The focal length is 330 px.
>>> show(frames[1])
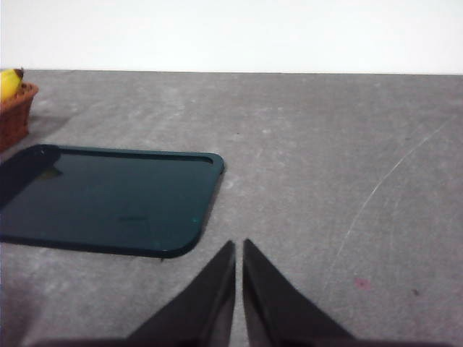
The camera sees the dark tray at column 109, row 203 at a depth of 33 centimeters.
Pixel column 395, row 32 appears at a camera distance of 61 centimeters.
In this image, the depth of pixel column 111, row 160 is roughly 41 centimeters.
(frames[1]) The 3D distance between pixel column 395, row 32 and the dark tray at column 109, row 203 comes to 58 centimeters.
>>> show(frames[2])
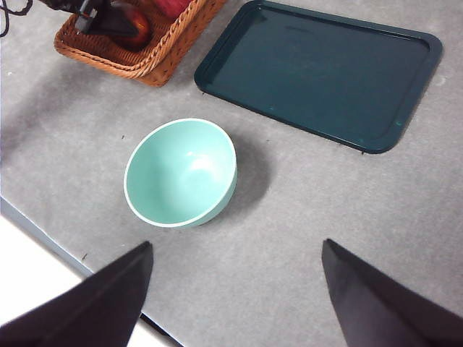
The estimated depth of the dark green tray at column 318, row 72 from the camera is 40 centimeters.
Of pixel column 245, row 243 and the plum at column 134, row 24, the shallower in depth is pixel column 245, row 243.
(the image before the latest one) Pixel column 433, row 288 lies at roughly 24 centimeters from the camera.
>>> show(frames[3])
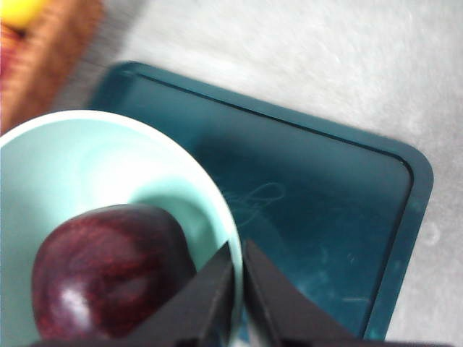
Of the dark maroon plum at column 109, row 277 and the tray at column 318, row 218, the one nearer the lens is the dark maroon plum.
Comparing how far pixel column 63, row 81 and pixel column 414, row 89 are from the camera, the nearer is pixel column 414, row 89.
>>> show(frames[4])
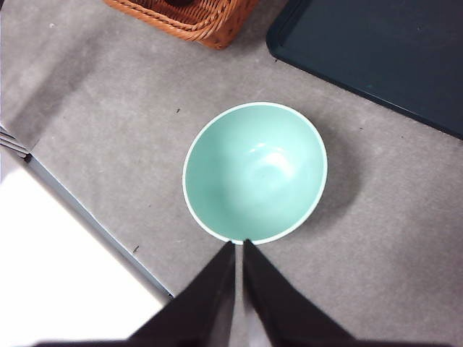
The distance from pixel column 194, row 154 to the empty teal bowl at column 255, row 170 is 6 centimeters.
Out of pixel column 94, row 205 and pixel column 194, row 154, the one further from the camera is pixel column 94, row 205.
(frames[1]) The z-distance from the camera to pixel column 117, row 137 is 46 centimeters.
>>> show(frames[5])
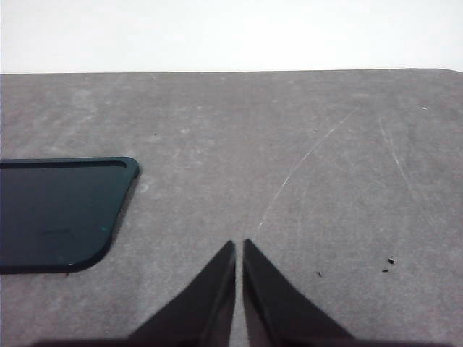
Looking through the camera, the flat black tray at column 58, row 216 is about 31 centimeters away.
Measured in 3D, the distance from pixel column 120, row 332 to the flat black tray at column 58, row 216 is 14 centimeters.
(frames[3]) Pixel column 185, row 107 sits 26 centimeters from the camera.
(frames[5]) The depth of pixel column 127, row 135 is 45 centimeters.
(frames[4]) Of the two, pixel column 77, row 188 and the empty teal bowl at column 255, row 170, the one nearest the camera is the empty teal bowl at column 255, row 170.
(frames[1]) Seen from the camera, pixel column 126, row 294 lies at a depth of 25 centimeters.
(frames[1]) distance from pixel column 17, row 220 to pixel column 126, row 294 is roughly 15 centimeters
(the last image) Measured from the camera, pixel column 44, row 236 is 28 centimeters away.
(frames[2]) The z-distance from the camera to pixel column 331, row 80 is 39 centimeters.
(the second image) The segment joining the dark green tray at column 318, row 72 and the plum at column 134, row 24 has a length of 26 centimeters.
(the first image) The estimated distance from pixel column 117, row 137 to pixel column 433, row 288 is 41 centimeters.
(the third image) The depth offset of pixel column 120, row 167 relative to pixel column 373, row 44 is -11 centimeters.
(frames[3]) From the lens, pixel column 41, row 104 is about 27 centimeters away.
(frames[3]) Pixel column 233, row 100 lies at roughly 25 centimeters from the camera.
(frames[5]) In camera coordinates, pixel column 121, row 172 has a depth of 37 centimeters.
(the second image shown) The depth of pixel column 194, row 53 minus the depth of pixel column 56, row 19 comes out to -13 centimeters.
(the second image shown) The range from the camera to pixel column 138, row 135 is 43 centimeters.
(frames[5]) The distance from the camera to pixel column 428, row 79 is 65 centimeters.
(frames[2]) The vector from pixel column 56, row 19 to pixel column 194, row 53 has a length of 32 centimeters.
